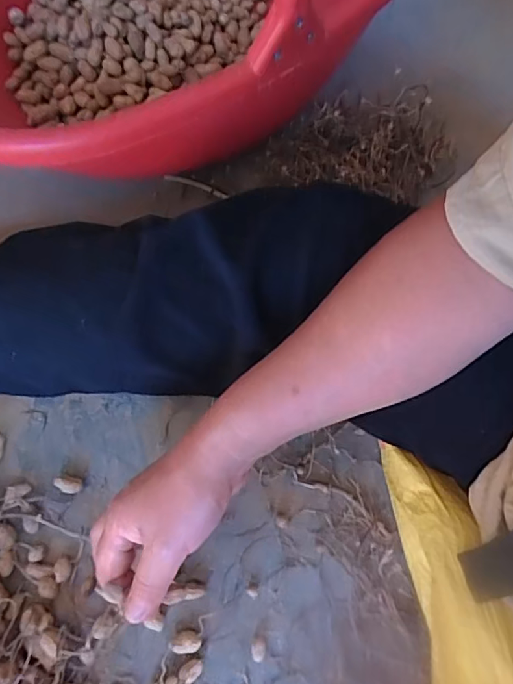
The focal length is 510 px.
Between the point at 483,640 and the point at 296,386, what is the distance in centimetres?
22.0

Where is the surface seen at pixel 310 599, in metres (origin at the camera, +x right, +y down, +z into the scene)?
(0.043, 0.202, 0.419)

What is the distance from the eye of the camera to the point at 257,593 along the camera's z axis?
16.51 inches

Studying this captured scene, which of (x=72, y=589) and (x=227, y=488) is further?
(x=72, y=589)

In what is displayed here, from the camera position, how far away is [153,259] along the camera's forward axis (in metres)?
0.351

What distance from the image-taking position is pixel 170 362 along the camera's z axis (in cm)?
37.2

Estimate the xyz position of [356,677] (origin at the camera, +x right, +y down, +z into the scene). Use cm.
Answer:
(7.7, 25.2, 40.5)

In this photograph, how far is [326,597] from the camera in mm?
419

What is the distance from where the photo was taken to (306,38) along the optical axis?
0.346 metres

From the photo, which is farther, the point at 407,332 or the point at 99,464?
the point at 99,464

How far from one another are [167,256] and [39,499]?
235 millimetres

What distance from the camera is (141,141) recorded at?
35.1 cm

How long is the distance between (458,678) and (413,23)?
670mm

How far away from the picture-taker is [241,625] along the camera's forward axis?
415 millimetres

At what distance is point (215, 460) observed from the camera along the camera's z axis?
0.304 meters

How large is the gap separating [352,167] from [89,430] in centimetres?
33.6

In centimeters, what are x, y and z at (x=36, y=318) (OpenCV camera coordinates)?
(-15.8, -1.8, 37.4)

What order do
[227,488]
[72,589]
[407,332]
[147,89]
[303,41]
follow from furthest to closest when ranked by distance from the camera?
1. [147,89]
2. [72,589]
3. [303,41]
4. [227,488]
5. [407,332]

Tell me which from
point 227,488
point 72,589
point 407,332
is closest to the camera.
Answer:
point 407,332

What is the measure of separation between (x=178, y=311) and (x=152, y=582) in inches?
6.49

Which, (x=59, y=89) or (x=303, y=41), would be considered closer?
(x=303, y=41)

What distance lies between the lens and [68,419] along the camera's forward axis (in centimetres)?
45.9

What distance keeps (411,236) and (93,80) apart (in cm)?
35.7
